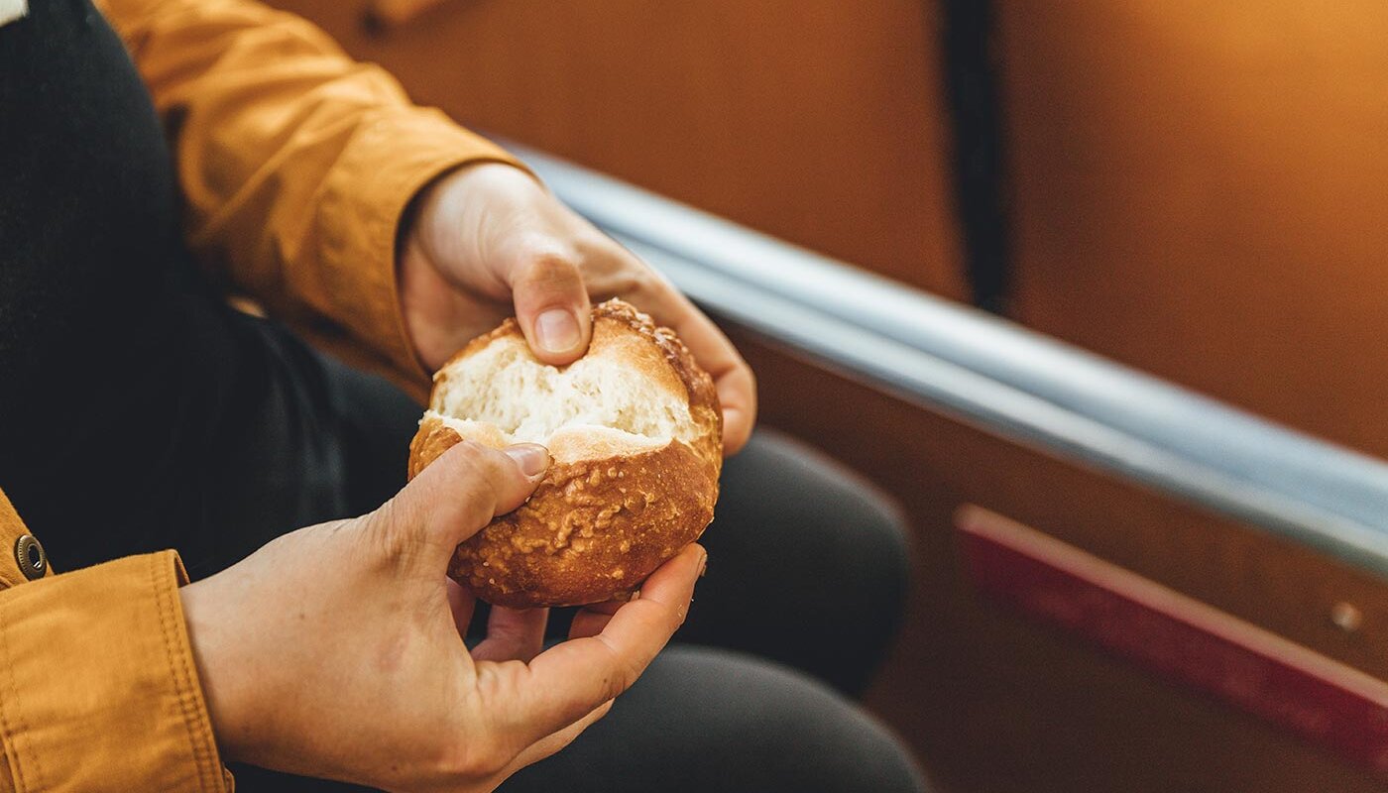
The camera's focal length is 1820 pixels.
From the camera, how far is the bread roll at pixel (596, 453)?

Roughly 52.3 centimeters.

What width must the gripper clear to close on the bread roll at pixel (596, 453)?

Roughly 9.3 centimeters.

